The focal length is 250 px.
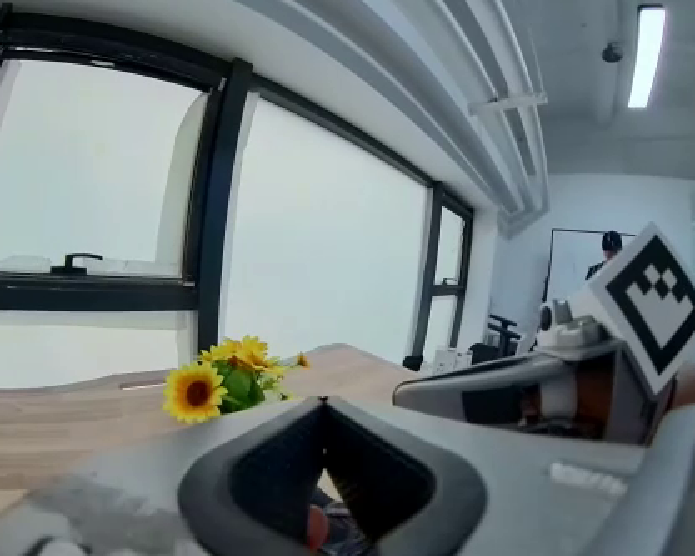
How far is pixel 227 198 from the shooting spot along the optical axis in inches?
30.00

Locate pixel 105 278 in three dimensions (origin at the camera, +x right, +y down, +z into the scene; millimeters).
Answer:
(-738, 11, 568)

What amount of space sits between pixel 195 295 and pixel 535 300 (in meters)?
3.408

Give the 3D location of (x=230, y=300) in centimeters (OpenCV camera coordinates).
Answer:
(-45.5, 9.2, 91.6)

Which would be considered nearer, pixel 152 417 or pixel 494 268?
pixel 152 417

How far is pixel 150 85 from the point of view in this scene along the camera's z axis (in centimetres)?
55.3

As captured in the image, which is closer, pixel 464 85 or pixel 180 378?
pixel 180 378

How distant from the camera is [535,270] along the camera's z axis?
8.936 ft

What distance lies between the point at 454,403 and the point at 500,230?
294.5 cm

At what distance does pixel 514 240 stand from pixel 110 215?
363.3 cm

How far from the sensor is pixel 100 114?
47.2 cm

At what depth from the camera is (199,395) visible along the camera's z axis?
288mm

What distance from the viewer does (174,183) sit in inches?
27.63

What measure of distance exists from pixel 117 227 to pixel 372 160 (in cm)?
131.3

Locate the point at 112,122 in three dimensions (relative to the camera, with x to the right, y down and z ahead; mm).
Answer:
(-731, -498, 507)

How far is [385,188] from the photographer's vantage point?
1.520 meters

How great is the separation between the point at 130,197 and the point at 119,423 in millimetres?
683

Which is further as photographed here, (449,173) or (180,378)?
(449,173)

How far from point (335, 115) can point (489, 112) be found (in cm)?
83.1

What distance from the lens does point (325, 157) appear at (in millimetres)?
1156

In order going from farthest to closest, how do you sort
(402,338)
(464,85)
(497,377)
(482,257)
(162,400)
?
(482,257) → (402,338) → (464,85) → (162,400) → (497,377)

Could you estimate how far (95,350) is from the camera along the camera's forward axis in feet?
1.856

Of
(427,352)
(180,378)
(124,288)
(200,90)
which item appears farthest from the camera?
(427,352)
